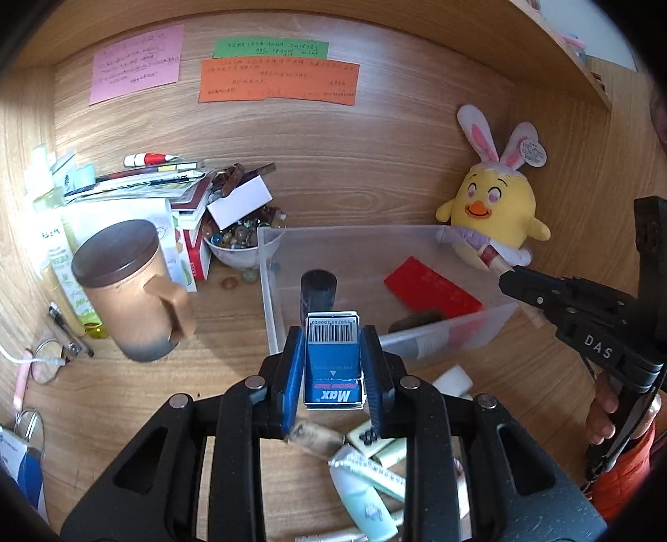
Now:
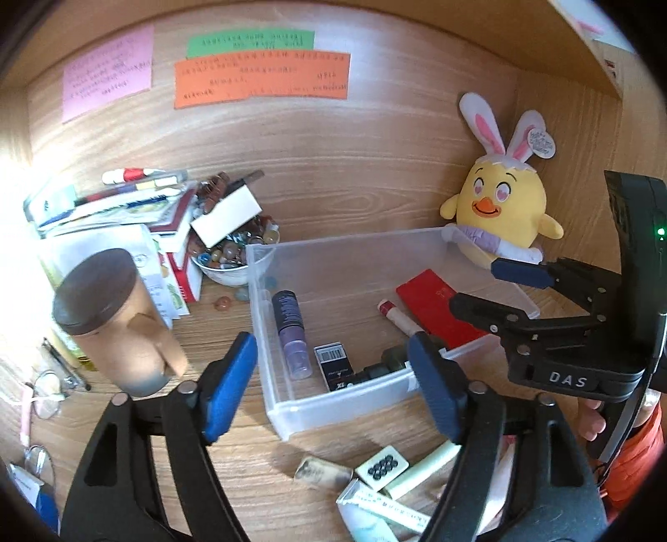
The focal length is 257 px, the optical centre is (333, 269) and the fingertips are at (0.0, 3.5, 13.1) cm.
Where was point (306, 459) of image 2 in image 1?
[301, 423]
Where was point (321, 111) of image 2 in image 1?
[330, 114]
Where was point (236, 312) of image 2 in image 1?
[242, 291]
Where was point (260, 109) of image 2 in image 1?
[276, 109]
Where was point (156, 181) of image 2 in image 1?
[176, 166]
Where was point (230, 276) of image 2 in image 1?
[239, 257]
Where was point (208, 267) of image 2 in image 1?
[219, 247]
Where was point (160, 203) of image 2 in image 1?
[182, 183]
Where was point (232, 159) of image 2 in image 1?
[247, 153]
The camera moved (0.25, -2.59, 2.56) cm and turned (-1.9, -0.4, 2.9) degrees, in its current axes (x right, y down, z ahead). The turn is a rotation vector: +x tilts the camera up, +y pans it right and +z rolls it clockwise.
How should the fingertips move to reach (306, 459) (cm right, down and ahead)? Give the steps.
Same point in image 1: (301, 423)
Lens distortion: too large to triangulate
Depth by eye ~ 15.1 cm
Right of the camera ~ -2.0 cm
Down from the camera ~ 14.0 cm
Offset = (right, down, depth) - fingertips = (-2.0, 14.0, 15.1) - (0.0, 3.5, 13.1) = (-2.0, 10.5, 2.0) cm
Would the fingertips close on that exact spot? no
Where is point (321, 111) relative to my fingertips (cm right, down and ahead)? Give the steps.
Same point in image 1: (330, 114)
Lens distortion: too large to triangulate
Depth by eye ~ 27.1 cm
Right of the camera ~ -1.5 cm
Down from the camera ~ -19.4 cm
Offset = (right, down, depth) - fingertips = (-1.5, -19.4, 27.1) - (0.0, 3.5, 13.1) = (-1.5, -22.9, 14.0) cm
Would the fingertips close on that exact spot? no
